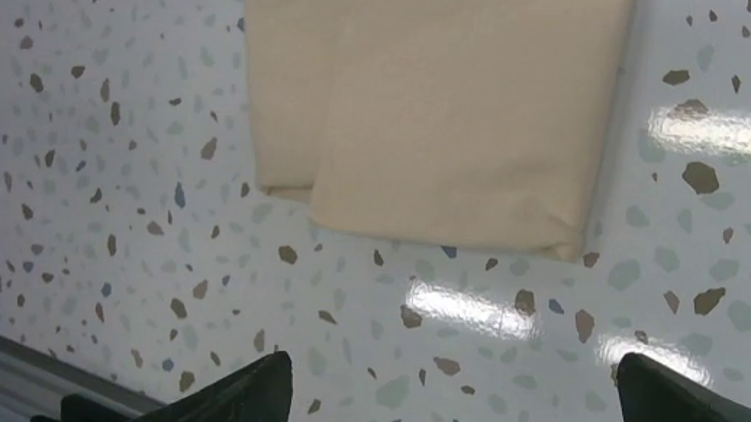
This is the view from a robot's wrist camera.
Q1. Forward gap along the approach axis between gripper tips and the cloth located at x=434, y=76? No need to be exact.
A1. 239 millimeters.

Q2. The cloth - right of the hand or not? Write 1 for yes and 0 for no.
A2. 0

